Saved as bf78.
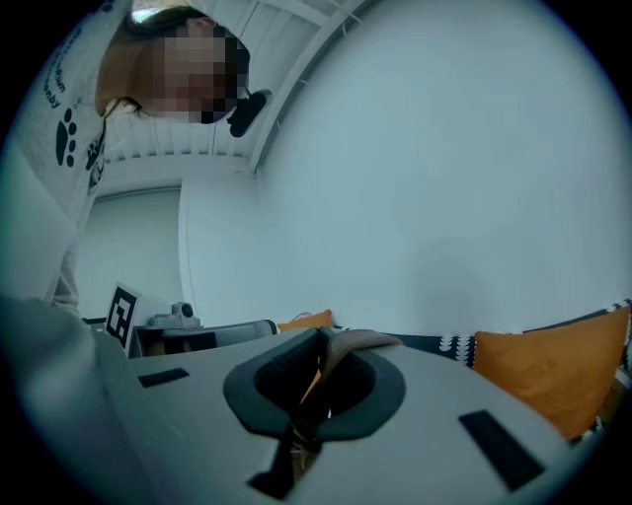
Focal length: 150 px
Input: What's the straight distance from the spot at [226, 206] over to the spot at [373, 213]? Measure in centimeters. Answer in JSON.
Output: {"result_cm": 190.4}
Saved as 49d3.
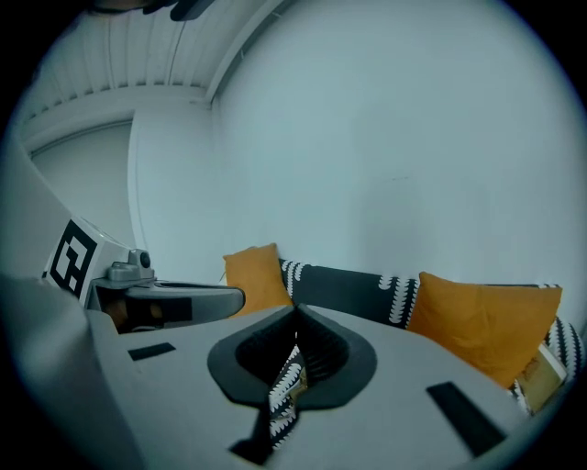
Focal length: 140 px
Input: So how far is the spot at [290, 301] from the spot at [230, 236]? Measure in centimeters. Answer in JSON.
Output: {"result_cm": 117.0}
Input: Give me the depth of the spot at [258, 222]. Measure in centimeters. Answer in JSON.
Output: {"result_cm": 114.5}
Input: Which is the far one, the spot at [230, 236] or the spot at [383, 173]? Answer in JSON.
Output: {"result": "spot at [230, 236]"}
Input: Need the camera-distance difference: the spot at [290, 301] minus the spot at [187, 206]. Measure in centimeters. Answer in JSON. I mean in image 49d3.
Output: {"result_cm": -56.1}
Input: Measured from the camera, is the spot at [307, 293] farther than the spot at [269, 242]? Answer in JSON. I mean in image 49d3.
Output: {"result": false}
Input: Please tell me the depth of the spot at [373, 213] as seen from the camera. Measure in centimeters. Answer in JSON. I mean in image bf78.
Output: {"result_cm": 75.2}
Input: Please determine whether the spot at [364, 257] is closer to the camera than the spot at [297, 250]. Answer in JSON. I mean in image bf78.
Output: {"result": true}
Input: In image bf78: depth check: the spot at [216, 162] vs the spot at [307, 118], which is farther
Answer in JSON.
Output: {"result": "spot at [216, 162]"}
